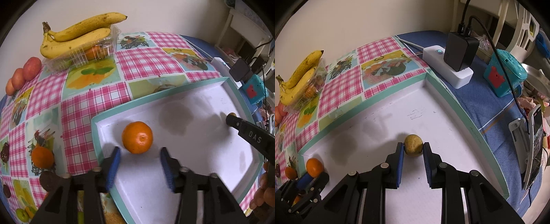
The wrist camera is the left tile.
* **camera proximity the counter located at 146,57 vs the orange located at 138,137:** orange
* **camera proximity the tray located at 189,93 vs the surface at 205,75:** tray located at 189,93
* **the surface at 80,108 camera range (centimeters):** 15.1
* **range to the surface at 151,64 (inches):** 7.6
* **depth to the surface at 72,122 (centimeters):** 14.4
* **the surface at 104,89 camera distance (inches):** 6.4
